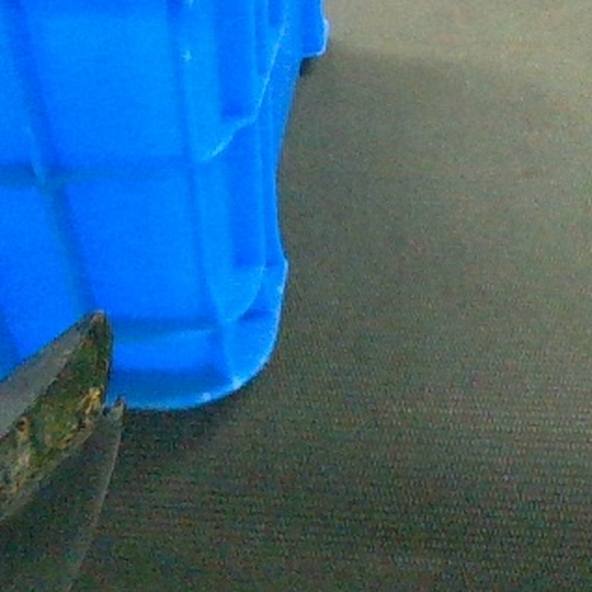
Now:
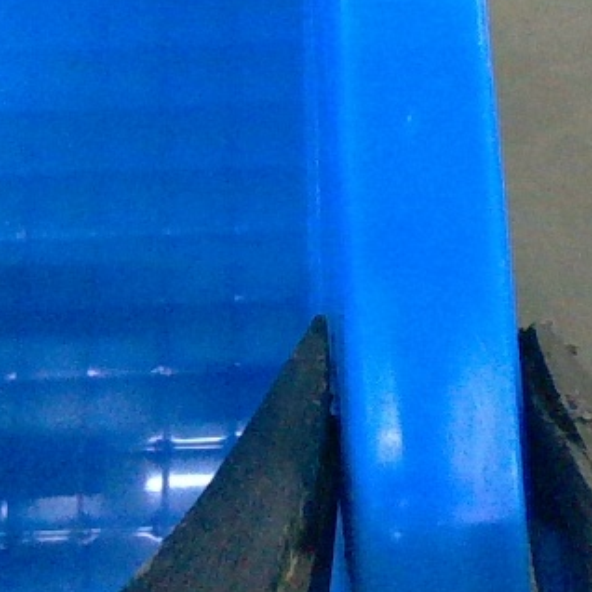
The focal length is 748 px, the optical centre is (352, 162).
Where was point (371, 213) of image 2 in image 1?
moved
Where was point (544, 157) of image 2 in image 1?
[567, 19]
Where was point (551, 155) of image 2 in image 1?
[575, 19]
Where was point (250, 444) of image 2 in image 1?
on the gripper
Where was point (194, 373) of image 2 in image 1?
out of view
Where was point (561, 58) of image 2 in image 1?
out of view
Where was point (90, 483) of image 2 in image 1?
out of view
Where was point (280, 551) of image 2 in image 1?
on the gripper
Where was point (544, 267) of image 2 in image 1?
[559, 83]
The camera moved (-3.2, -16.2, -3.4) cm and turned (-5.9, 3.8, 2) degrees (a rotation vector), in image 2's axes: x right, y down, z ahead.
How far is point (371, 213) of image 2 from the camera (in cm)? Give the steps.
In image 1: it moved, so can't triangulate
Estimated depth ≈ 7.5 cm
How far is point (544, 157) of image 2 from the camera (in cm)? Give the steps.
In image 1: (567, 19)
Lens distortion: small
Without the rotation = (567, 19) rotated by (5.9, -3.8, -2) degrees = (513, -66)
Disparity in y = -66 - 157 = -223 px
Pixels from centre = -66 - 162 = -228 px
Depth = (focal length * move down - pixels from centre * move ahead) / disparity = (748 * (-16.2) - (-228) * (-3.4)) / (-223) = (-12117.6 - 775.2) / (-223) = -12892.8 / (-223) = 57.8 cm
